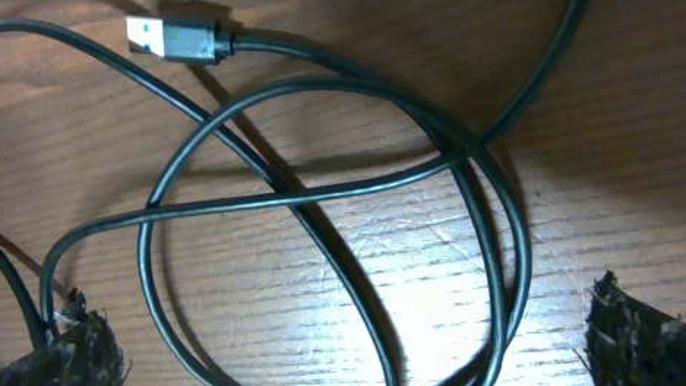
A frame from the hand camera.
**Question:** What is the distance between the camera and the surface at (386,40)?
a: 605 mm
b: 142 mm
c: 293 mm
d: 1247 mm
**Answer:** b

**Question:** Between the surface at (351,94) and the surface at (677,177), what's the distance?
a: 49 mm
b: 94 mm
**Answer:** b

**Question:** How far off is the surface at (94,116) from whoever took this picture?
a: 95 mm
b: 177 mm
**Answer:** b

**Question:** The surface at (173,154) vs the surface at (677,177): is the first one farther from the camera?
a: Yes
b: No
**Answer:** a

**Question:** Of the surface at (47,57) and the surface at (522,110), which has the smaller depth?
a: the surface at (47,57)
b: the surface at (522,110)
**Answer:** b

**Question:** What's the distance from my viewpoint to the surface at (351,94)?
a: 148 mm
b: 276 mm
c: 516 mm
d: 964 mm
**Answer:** a

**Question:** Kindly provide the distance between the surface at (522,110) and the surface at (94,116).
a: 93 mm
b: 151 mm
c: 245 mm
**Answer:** b

